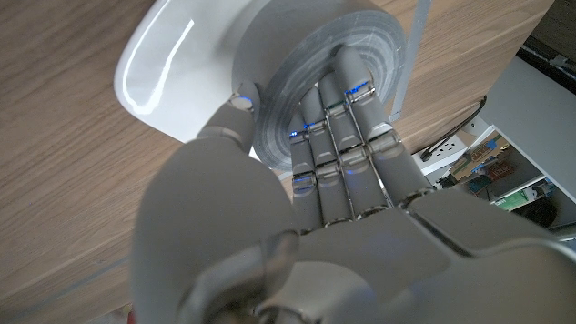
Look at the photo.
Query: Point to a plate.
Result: (x=166, y=65)
